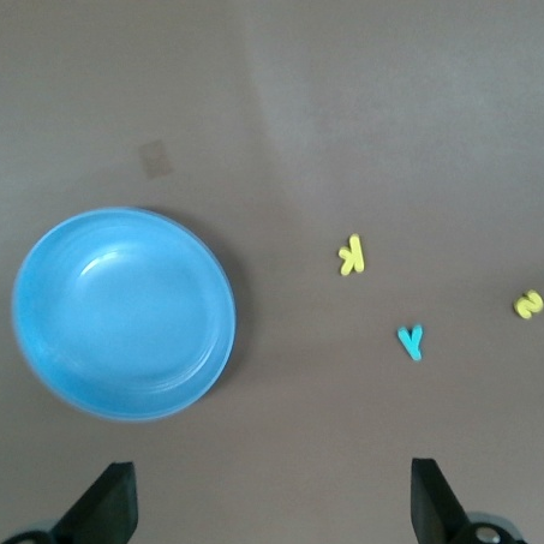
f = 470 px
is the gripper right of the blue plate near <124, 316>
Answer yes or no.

Yes.

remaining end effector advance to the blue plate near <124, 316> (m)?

Around 0.275 m.

